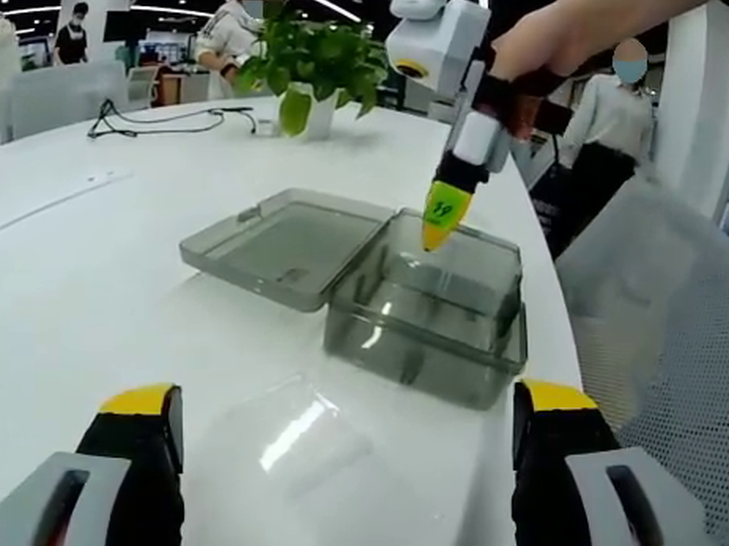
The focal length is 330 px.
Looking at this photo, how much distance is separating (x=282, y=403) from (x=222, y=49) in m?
1.573

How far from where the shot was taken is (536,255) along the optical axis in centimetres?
39.9

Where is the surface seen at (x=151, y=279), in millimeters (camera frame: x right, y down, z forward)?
(-163, 8, 218)

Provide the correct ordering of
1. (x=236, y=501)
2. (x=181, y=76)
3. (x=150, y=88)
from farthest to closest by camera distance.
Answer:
(x=181, y=76) → (x=150, y=88) → (x=236, y=501)

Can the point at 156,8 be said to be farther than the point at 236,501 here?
Yes

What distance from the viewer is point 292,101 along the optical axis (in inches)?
23.16

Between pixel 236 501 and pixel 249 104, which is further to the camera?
pixel 249 104

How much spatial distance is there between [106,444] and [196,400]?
100 mm

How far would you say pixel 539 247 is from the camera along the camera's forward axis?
0.424 m

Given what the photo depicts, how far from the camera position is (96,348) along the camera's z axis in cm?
15.3

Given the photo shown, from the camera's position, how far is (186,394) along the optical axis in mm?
153

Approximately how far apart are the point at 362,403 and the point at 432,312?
0.351 ft

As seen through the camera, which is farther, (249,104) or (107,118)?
(249,104)

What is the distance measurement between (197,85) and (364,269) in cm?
461.0

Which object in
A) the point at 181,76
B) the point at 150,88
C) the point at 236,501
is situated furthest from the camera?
the point at 181,76

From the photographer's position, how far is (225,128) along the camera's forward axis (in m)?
0.686

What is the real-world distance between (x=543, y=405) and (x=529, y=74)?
0.211 meters

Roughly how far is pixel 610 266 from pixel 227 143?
0.648m

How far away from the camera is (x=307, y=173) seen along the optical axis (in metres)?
0.492

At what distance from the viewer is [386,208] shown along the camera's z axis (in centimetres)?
31.5

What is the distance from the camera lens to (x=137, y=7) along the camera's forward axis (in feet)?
10.365

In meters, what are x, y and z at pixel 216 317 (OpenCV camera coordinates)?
(-0.098, 0.031, 0.206)

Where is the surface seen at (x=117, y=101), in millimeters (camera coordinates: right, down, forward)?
(-832, -561, 776)
